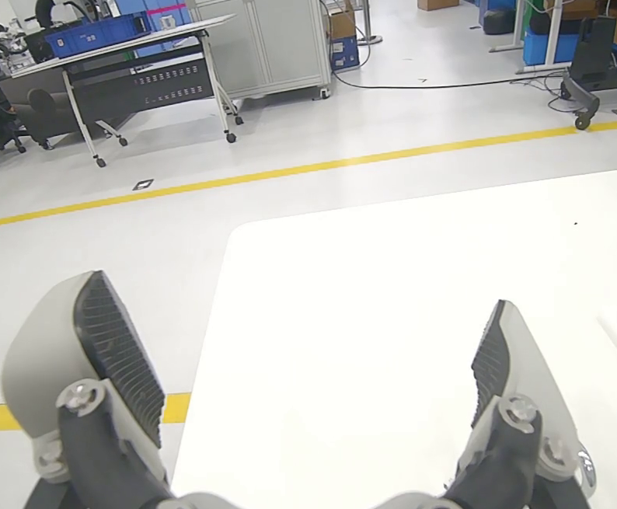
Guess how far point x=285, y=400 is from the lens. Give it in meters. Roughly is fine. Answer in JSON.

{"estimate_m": 0.3}

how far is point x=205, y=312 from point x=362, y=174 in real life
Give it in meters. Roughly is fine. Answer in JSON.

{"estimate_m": 1.2}

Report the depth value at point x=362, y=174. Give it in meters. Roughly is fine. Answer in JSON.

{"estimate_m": 2.1}

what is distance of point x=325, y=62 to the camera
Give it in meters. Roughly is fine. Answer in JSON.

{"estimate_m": 3.2}

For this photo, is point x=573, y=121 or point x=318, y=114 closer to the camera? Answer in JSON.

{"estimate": "point x=573, y=121"}

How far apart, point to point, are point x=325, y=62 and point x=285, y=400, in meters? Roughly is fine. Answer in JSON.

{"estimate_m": 3.4}

